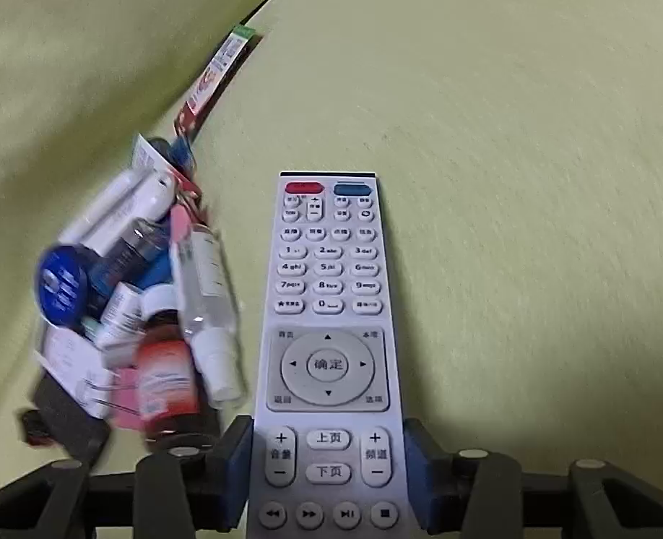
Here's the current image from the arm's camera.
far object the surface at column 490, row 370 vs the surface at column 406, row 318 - The surface at column 406, row 318
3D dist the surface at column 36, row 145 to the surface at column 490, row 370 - 20 inches
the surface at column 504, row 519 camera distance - 3 inches
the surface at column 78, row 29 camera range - 18 inches
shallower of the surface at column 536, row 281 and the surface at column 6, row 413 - The surface at column 536, row 281
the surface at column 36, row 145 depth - 19 inches
